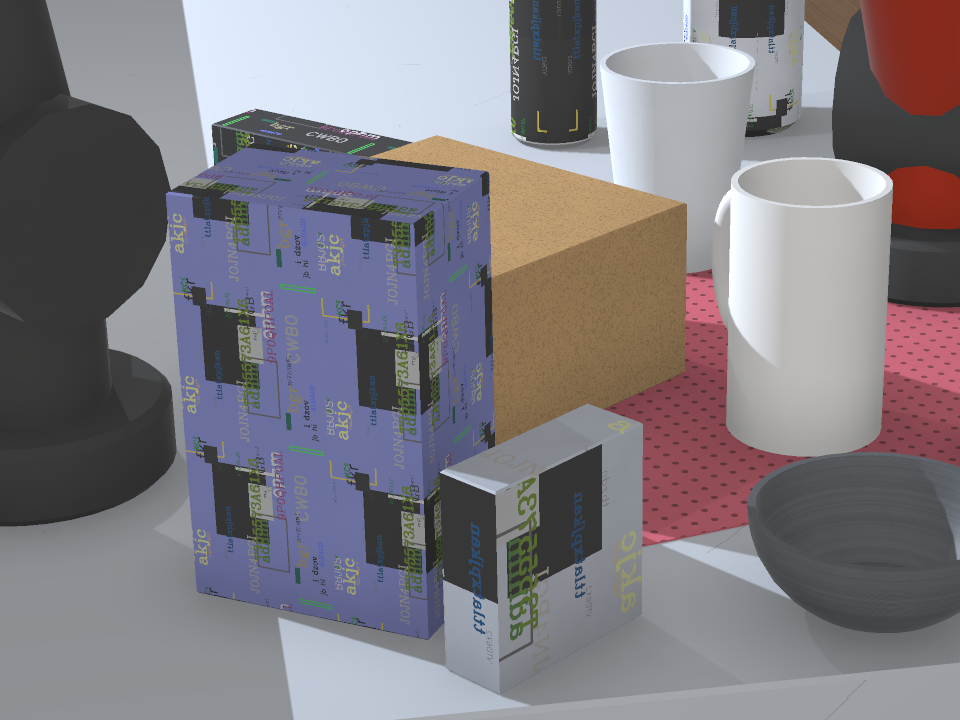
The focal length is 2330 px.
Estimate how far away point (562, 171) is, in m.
1.117
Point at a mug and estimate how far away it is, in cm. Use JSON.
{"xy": [804, 303], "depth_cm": 98.8}
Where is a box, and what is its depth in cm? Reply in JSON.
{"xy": [330, 375], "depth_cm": 84.9}
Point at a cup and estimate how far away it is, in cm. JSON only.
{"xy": [679, 127], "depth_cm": 118.5}
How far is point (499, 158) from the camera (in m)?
1.137
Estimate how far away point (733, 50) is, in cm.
122.9
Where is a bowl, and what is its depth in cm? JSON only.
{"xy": [864, 530], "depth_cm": 92.2}
